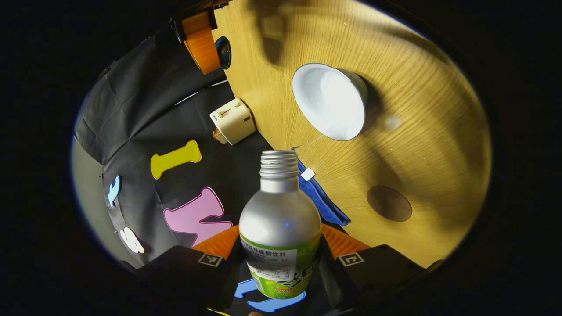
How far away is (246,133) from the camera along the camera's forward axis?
70.4 cm

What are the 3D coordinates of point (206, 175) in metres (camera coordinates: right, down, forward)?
(-0.332, 0.077, 0.569)

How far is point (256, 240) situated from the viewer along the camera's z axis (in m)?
0.08

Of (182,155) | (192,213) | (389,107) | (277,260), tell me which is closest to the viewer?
(277,260)

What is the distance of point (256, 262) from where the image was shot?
80 mm

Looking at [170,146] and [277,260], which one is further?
[170,146]

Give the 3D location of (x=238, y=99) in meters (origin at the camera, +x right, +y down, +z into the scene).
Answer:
(-0.214, -0.356, 0.638)

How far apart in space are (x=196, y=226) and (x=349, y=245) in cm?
56.1

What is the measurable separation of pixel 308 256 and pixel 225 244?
0.07 meters

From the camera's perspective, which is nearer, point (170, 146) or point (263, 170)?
point (263, 170)

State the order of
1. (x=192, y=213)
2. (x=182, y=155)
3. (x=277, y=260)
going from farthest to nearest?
(x=182, y=155) > (x=192, y=213) > (x=277, y=260)

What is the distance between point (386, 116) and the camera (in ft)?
0.39

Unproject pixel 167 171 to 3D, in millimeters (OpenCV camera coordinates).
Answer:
(-576, 65, 550)

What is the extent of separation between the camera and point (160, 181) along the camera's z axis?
0.51 meters

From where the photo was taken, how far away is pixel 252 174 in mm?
606

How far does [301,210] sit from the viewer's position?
87mm

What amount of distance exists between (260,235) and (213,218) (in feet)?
1.61

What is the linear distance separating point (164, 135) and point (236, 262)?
3.716ft

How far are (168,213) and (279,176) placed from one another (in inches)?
25.69

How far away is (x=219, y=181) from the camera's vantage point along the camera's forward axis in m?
0.57

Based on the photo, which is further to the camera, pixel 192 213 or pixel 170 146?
pixel 170 146

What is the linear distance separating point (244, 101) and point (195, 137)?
409 mm

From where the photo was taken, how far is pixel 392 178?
15.8 centimetres
